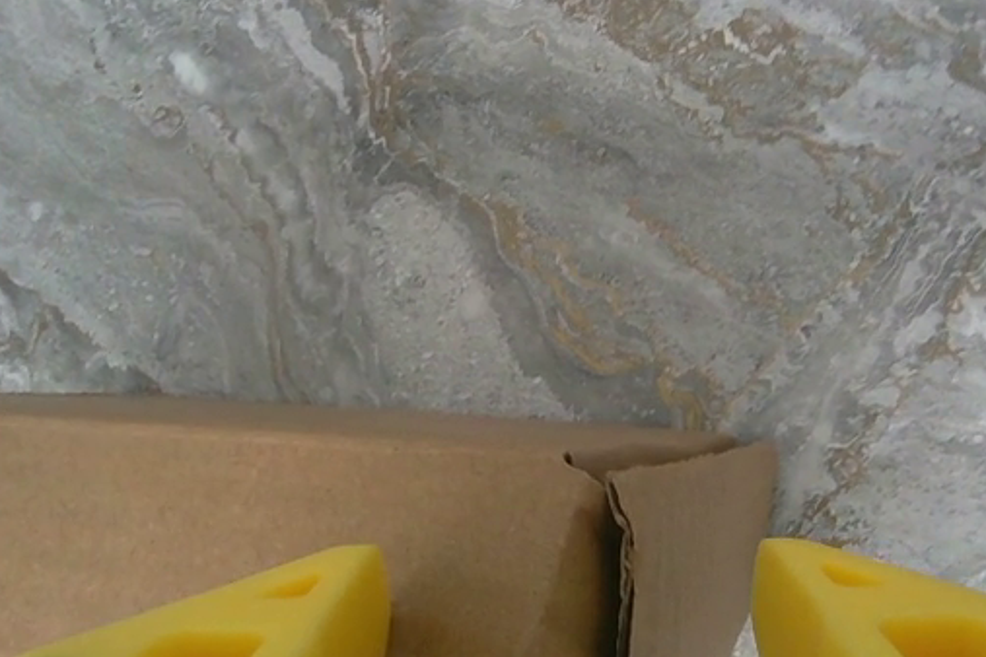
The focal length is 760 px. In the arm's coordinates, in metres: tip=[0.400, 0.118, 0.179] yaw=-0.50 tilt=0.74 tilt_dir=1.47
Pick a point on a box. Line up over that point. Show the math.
Box: pixel (572, 558)
Going straight down, the gripper lands at: (587, 573)
Gap right in the picture: about -0.002 m
Gap up in the picture: about 0.001 m
Picture right, in the arm's axes = (cos(yaw), sin(yaw)) = (cos(-0.50), sin(-0.50)) = (0.878, -0.479)
Picture up, in the arm's axes = (-sin(yaw), cos(yaw)) = (0.479, 0.878)
Move = gap right * picture right + gap up * picture up = -0.002 * (0.878, -0.479) + 0.001 * (0.479, 0.878) = (-0.001, 0.002) m
Goal = tip + move = (0.400, 0.118) + (-0.001, 0.002) = (0.399, 0.120) m
Length of the move = sqrt((-0.001)^2 + 0.002^2) = 0.002 m
Already lined up (within 0.02 m)? 0.002 < 0.02, so yes
